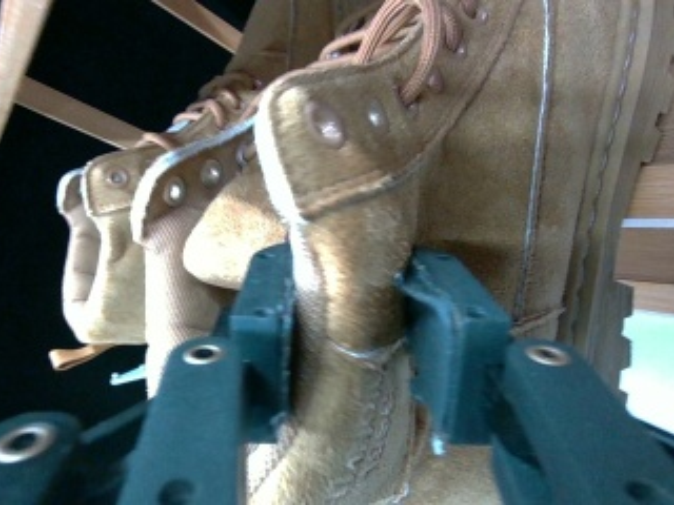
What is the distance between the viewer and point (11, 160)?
2.423 ft

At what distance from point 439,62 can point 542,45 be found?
4.9 cm

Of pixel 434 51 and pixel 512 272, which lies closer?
pixel 434 51

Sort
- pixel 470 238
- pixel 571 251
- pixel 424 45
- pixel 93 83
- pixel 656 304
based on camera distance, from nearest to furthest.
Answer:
pixel 424 45 < pixel 470 238 < pixel 571 251 < pixel 656 304 < pixel 93 83

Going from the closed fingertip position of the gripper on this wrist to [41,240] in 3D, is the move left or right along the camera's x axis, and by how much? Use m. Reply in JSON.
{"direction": "left", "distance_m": 0.529}

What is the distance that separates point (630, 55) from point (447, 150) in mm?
80

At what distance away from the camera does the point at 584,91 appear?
14.3 centimetres

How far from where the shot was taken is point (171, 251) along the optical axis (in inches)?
4.69

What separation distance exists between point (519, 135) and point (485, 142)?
11 mm

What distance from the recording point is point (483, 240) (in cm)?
12.3

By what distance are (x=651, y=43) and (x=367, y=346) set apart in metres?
0.150

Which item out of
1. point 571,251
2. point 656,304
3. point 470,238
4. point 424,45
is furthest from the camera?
point 656,304

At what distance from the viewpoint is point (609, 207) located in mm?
150

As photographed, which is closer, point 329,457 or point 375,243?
point 375,243

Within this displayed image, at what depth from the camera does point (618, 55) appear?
151 millimetres

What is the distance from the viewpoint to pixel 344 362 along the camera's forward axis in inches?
3.21

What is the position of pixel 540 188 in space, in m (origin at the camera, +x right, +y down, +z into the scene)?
(0.058, -0.018, 0.135)

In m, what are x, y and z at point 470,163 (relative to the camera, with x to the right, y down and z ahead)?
(0.037, -0.025, 0.128)

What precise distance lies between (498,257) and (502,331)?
0.060 meters

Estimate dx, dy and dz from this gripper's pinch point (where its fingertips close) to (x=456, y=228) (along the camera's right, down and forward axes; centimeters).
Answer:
(2.8, -1.3, 0.5)

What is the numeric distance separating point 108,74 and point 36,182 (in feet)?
0.740

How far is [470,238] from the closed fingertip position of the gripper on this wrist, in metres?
0.034

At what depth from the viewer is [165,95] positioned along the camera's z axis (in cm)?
84.0

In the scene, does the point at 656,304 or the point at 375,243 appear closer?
the point at 375,243

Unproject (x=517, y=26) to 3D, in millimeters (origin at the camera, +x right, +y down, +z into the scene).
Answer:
(52, -65, 135)

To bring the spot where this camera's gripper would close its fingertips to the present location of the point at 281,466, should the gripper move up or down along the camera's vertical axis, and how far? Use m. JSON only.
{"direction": "down", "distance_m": 0.041}

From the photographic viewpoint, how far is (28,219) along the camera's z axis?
0.766m
